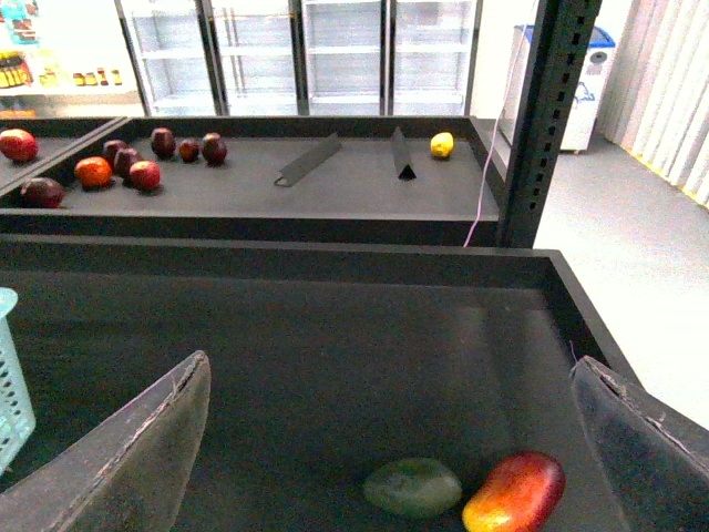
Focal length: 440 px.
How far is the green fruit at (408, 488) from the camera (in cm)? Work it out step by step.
True size ≈ 10.3 cm
Endpoints: (363, 488), (460, 488)
Apparent size = 460 − 363 = 97 px
Distance from the camera = focal length × true size ÷ apparent size = 440 × 10.3 ÷ 97 = 46.7 cm
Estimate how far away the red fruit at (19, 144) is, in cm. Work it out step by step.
True size ≈ 10.6 cm
Endpoints: (19, 129), (19, 162)
Apparent size = 162 − 129 = 33 px
Distance from the camera = focal length × true size ÷ apparent size = 440 × 10.6 ÷ 33 = 141.3 cm
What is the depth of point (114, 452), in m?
0.068
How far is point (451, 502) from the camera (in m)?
0.460
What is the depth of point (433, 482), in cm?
46.0
